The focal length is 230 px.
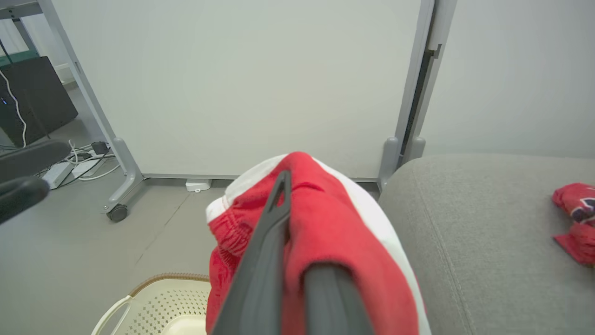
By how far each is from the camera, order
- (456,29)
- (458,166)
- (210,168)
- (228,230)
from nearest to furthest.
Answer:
(228,230) → (458,166) → (456,29) → (210,168)

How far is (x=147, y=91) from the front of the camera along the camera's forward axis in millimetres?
695

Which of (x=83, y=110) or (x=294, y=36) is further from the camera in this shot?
(x=83, y=110)

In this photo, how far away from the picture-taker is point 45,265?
0.657 metres

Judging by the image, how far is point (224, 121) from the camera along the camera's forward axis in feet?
2.390

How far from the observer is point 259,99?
674 mm

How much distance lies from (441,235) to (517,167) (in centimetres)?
21.4

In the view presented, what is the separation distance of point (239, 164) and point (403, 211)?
0.596 meters

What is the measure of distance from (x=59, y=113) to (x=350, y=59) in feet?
7.063

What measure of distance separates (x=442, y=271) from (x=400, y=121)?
0.503 m

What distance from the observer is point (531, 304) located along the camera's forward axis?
19.8cm

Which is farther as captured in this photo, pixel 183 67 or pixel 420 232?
pixel 183 67

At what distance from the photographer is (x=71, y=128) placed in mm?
1588

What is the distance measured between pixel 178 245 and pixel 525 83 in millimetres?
1085

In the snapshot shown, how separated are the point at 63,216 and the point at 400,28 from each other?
1292 mm

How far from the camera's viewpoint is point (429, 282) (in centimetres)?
26.6

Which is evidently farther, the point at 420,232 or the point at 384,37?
the point at 384,37

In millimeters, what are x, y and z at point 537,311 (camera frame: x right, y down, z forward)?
(224, 134, 193)

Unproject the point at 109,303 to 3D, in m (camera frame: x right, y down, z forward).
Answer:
(-0.484, 0.357, 0.562)

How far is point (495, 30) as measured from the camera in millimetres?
505

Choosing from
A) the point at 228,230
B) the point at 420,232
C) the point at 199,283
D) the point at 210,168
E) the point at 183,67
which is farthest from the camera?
the point at 210,168

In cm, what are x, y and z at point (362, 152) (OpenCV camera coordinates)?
(21.8, -4.3, 74.6)

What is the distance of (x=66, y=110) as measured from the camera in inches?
65.57
